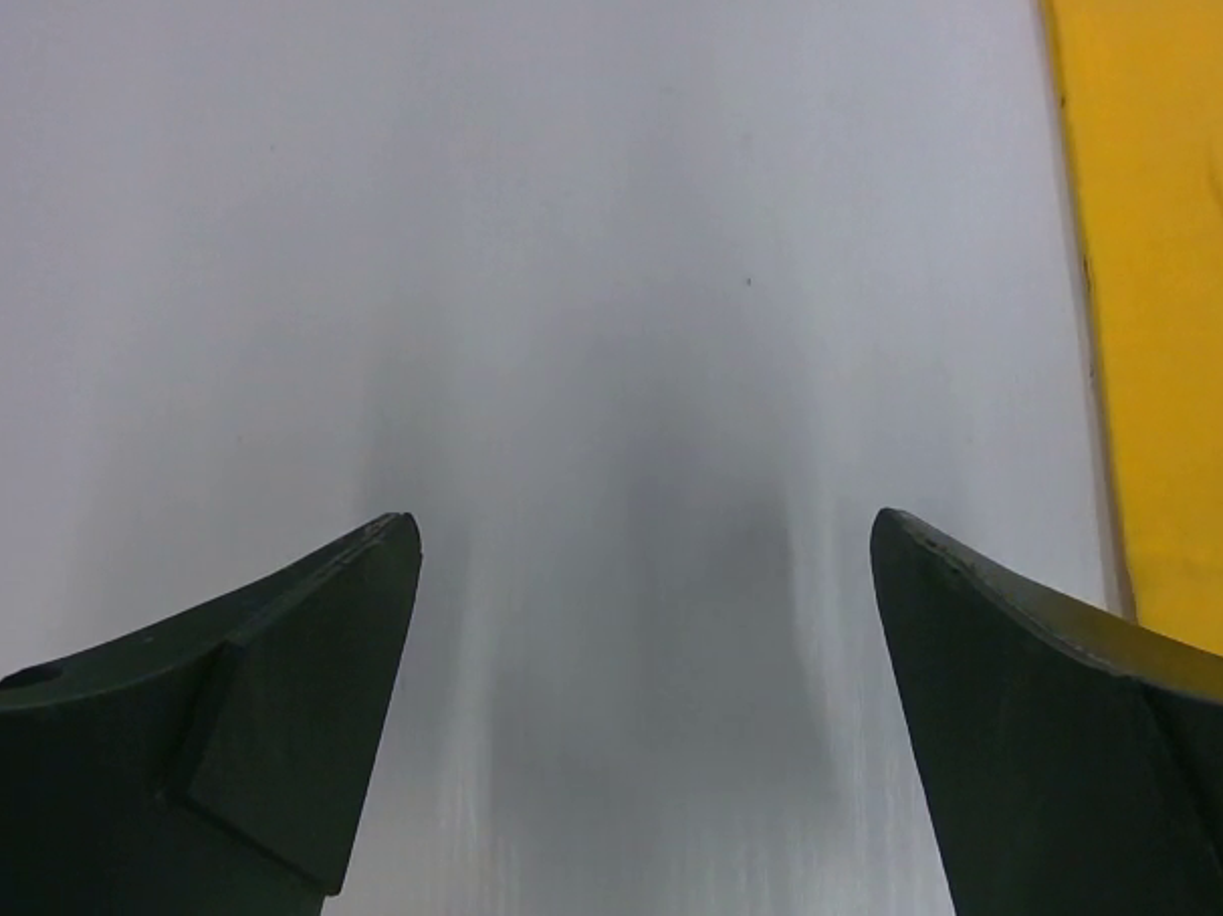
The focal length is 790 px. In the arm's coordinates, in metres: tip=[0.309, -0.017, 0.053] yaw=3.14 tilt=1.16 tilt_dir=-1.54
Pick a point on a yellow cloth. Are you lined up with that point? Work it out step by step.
Yellow cloth: pixel (1157, 29)
Where the gripper would land if lowered vertically: (656, 561)
Error right in the image ≈ 0.136 m
Error up in the image ≈ 0.138 m
Image right, in the arm's axes = (cos(yaw), sin(yaw)) = (cos(3.14), sin(3.14)) = (-1.000, 0.002)
Image up, in the arm's axes = (-sin(yaw), cos(yaw)) = (-0.002, -1.000)
Move = error right · image right + error up · image up = 0.136 · (-1.000, 0.002) + 0.138 · (-0.002, -1.000) = (-0.136, -0.138) m
Goal = tip + move = (0.309, -0.017) + (-0.136, -0.138) = (0.173, -0.155) m
Distance to move = √((-0.136)² + (-0.138)²) = 0.194 m
Lined up (within 0.02 m)? 0.194 ≥ 0.02, so no
